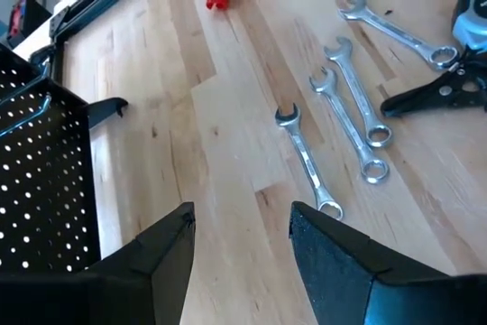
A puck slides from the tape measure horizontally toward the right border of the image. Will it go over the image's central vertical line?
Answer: No.
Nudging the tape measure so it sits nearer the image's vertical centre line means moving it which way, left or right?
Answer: Left.
